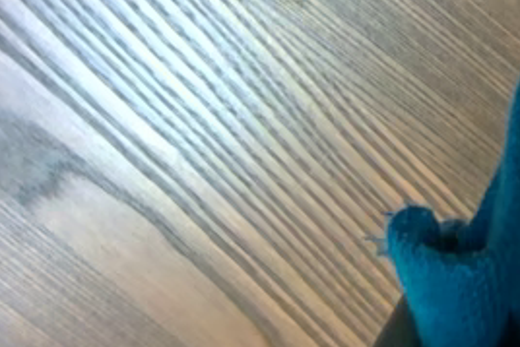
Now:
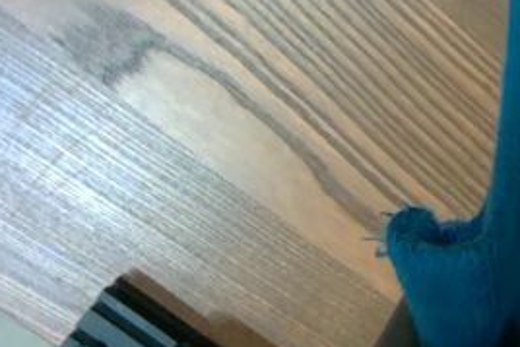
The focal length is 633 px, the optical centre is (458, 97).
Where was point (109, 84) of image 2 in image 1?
[26, 205]
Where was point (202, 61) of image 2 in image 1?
[129, 194]
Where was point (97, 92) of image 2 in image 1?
[15, 212]
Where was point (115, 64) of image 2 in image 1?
[31, 184]
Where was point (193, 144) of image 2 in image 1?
[124, 284]
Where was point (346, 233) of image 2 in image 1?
out of view
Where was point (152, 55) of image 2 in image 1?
[71, 179]
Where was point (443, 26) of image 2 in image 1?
[432, 190]
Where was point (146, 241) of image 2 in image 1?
out of view
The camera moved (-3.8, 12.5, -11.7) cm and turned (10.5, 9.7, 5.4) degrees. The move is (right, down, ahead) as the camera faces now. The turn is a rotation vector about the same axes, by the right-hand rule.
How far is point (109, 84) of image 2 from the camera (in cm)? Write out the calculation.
In image 1: (26, 205)
Lens distortion: too large to triangulate
Depth: about 35.0 cm
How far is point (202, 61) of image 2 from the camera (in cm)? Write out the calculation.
In image 1: (129, 194)
Lens distortion: small
Corrected for the turn = (129, 194) rotated by (-10.5, -9.7, -5.4) degrees = (-27, 379)
Disparity in y = 379 - 61 = 318 px
Pixels from centre = 379 - 97 = 282 px
Depth = (focal length * move down - pixels from centre * move ahead) / disparity = (633 * 12.5 - 282 * (-11.7)) / 318 = (7912.5 - (-3299.4)) / 318 = 11211.9 / 318 = 35.3 cm
